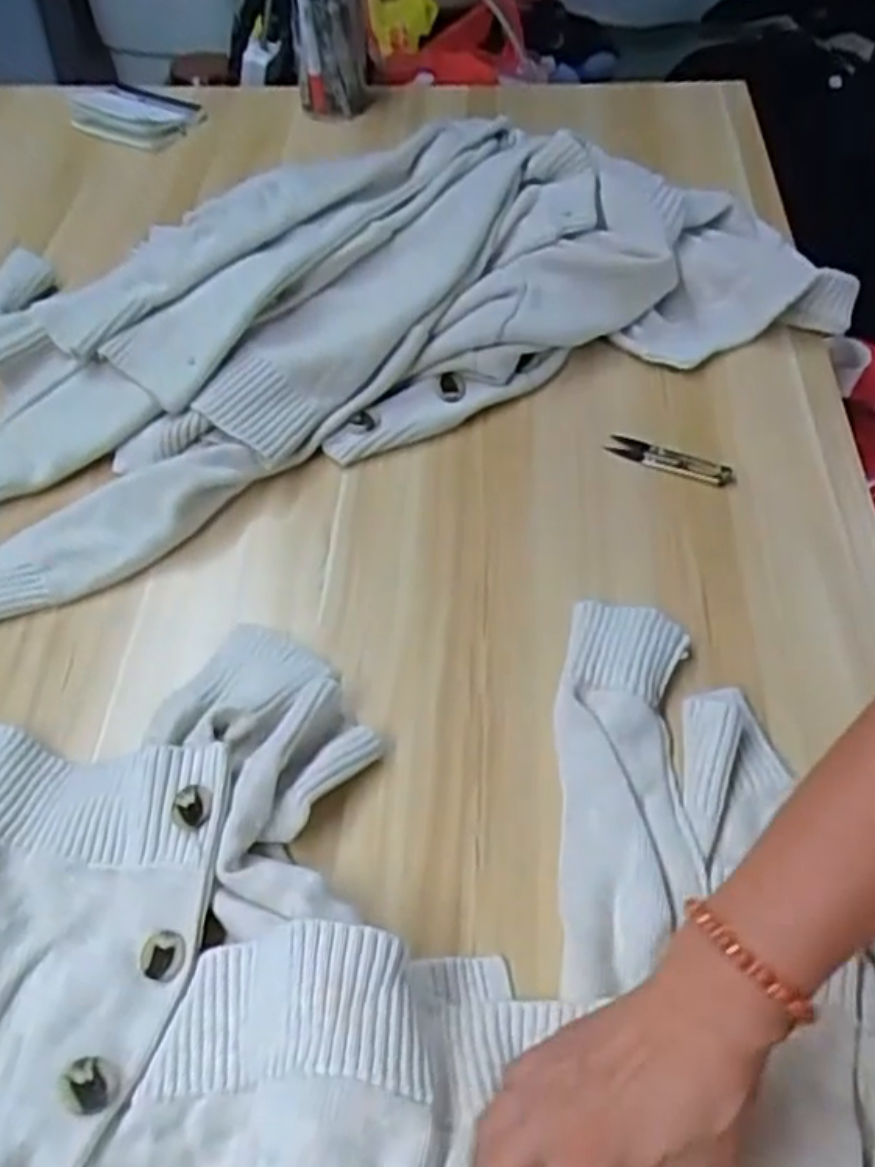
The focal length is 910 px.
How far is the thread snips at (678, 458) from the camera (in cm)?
73.1
